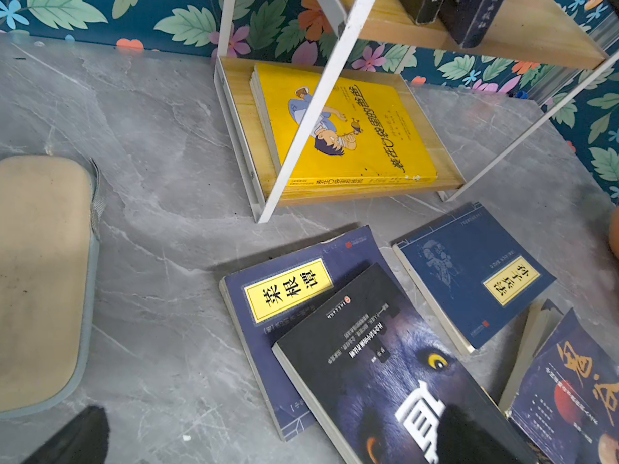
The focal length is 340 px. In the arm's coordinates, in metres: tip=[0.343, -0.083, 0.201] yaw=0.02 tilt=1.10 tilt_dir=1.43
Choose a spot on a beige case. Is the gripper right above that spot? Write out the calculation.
Beige case: pixel (18, 343)
Where the gripper would land: (194, 462)
Gap right in the picture ≈ -0.118 m
Gap up in the picture ≈ 0.054 m
Picture right, in the arm's axes = (cos(yaw), sin(yaw)) = (cos(0.02), sin(0.02)) = (1.000, 0.020)
Picture up, in the arm's axes = (-sin(yaw), cos(yaw)) = (-0.020, 1.000)
Move = gap right × picture right + gap up × picture up = -0.118 × (1.000, 0.020) + 0.054 × (-0.020, 1.000) = (-0.119, 0.052) m
New position = tip + move = (0.343, -0.083) + (-0.119, 0.052) = (0.224, -0.031) m
Distance to move = √((-0.119)² + 0.052²) = 0.130 m
Lined up (within 0.02 m)? 0.130 ≥ 0.02, so no
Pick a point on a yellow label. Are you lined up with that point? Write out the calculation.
Yellow label: pixel (292, 287)
Where the gripper would land: (194, 462)
Gap right in the picture ≈ 0.071 m
Gap up in the picture ≈ 0.128 m
Picture right, in the arm's axes = (cos(yaw), sin(yaw)) = (cos(0.02), sin(0.02)) = (1.000, 0.020)
Picture up, in the arm's axes = (-sin(yaw), cos(yaw)) = (-0.020, 1.000)
Move = gap right × picture right + gap up × picture up = 0.071 × (1.000, 0.020) + 0.128 × (-0.020, 1.000) = (0.068, 0.129) m
New position = tip + move = (0.343, -0.083) + (0.068, 0.129) = (0.411, 0.046) m
Distance to move = √(0.068² + 0.129²) = 0.146 m
Lined up (within 0.02 m)? 0.146 ≥ 0.02, so no
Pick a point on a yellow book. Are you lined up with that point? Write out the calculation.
Yellow book: pixel (365, 147)
Where the gripper would land: (194, 462)
Gap right in the picture ≈ 0.153 m
Gap up in the picture ≈ 0.287 m
Picture right, in the arm's axes = (cos(yaw), sin(yaw)) = (cos(0.02), sin(0.02)) = (1.000, 0.020)
Picture up, in the arm's axes = (-sin(yaw), cos(yaw)) = (-0.020, 1.000)
Move = gap right × picture right + gap up × picture up = 0.153 × (1.000, 0.020) + 0.287 × (-0.020, 1.000) = (0.147, 0.290) m
New position = tip + move = (0.343, -0.083) + (0.147, 0.290) = (0.490, 0.207) m
Distance to move = √(0.147² + 0.290²) = 0.325 m
Lined up (within 0.02 m)? 0.325 ≥ 0.02, so no
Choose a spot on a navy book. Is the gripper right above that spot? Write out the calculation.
Navy book: pixel (479, 278)
Where the gripper would land: (194, 462)
Gap right in the picture ≈ 0.311 m
Gap up in the picture ≈ 0.172 m
Picture right, in the arm's axes = (cos(yaw), sin(yaw)) = (cos(0.02), sin(0.02)) = (1.000, 0.020)
Picture up, in the arm's axes = (-sin(yaw), cos(yaw)) = (-0.020, 1.000)
Move = gap right × picture right + gap up × picture up = 0.311 × (1.000, 0.020) + 0.172 × (-0.020, 1.000) = (0.308, 0.178) m
New position = tip + move = (0.343, -0.083) + (0.308, 0.178) = (0.651, 0.095) m
Distance to move = √(0.308² + 0.178²) = 0.356 m
Lined up (within 0.02 m)? 0.356 ≥ 0.02, so no
